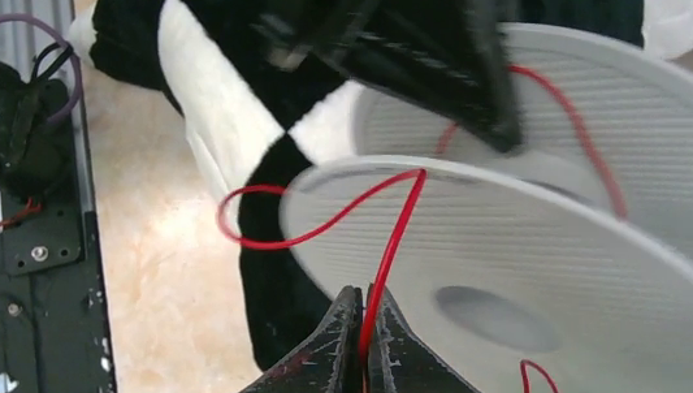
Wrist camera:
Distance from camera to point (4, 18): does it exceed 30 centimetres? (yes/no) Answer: yes
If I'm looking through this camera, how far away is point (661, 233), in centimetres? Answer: 22 centimetres
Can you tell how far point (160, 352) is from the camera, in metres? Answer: 0.50 metres
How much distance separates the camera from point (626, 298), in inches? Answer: 6 inches
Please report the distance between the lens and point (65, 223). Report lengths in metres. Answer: 0.54 metres
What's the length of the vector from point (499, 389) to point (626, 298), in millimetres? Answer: 110 millimetres
